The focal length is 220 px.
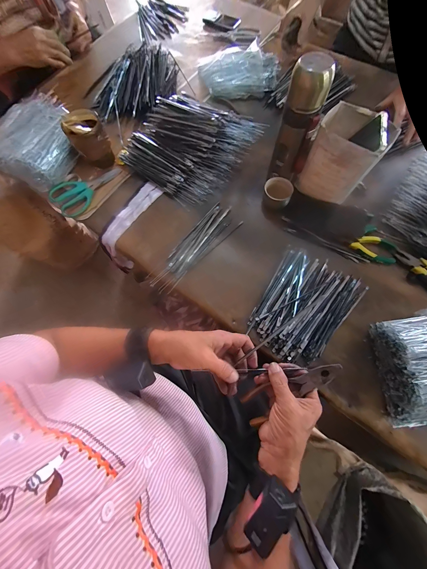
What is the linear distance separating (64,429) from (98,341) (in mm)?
139

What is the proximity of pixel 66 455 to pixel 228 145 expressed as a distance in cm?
62.0

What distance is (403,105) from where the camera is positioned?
1.764ft

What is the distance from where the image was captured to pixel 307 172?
0.49 meters

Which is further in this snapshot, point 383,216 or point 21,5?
point 21,5

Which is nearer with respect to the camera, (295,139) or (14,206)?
(295,139)

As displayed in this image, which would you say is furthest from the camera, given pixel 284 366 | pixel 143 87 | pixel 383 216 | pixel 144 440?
pixel 143 87

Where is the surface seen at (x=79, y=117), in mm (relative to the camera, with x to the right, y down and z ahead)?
(-327, -409, 548)

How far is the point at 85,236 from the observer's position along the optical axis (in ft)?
3.85

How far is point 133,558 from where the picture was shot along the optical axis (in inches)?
6.51

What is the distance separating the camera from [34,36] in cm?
59.8

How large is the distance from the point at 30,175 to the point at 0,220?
0.46 m

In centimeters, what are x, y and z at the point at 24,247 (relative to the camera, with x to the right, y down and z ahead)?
(-81.9, -16.0, 97.1)

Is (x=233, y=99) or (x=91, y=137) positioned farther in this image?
(x=233, y=99)

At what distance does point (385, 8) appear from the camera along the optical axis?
2.040 ft

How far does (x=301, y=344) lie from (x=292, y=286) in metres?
0.12

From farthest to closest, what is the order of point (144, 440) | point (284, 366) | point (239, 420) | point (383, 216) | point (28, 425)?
point (383, 216) > point (239, 420) > point (284, 366) > point (144, 440) > point (28, 425)

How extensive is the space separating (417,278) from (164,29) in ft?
3.68

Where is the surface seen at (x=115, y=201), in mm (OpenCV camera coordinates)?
(-255, -217, 582)

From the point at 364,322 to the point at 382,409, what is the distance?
0.16 m

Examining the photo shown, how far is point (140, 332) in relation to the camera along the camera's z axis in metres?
0.32

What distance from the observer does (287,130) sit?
42.5cm

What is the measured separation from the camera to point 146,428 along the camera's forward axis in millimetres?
282
